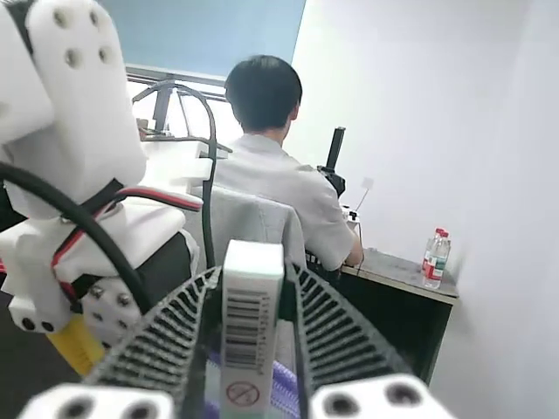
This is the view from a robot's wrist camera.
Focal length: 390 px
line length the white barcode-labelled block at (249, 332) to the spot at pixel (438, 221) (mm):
1823
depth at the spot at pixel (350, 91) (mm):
1923
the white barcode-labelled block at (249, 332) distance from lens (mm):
131
